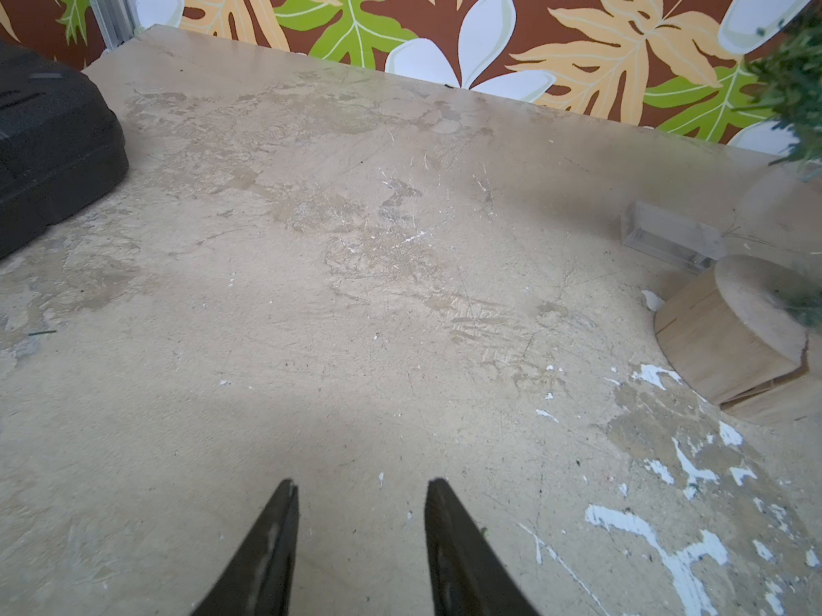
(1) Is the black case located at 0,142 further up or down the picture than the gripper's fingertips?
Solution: The black case located at 0,142 is further up in the picture.
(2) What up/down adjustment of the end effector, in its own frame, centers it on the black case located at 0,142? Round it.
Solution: The gripper should go 3 inches up.
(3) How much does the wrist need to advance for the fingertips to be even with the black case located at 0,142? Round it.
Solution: Around 6 inches to go.
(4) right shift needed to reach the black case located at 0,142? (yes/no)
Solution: No.
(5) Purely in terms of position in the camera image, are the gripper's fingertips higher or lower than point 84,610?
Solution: In the camera image, the gripper's fingertips appear higher than point 84,610.
